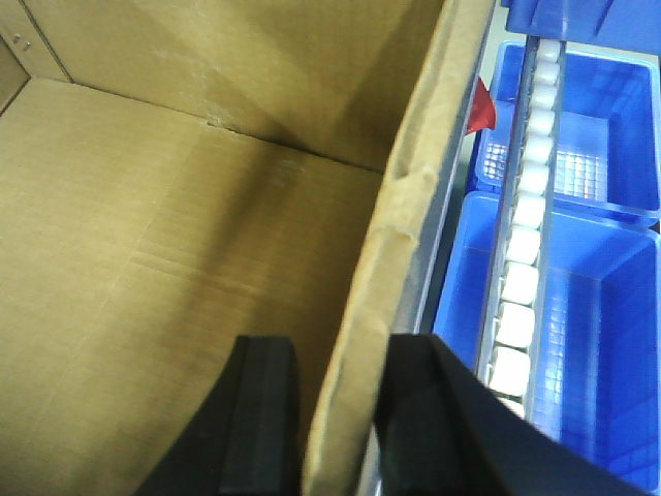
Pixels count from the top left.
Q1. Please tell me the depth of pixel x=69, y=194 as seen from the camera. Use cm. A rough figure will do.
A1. About 34 cm.

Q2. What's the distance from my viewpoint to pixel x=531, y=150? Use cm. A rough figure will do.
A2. About 48 cm.

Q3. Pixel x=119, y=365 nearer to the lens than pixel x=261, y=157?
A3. Yes.

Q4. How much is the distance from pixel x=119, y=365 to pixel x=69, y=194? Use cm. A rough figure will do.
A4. About 13 cm.

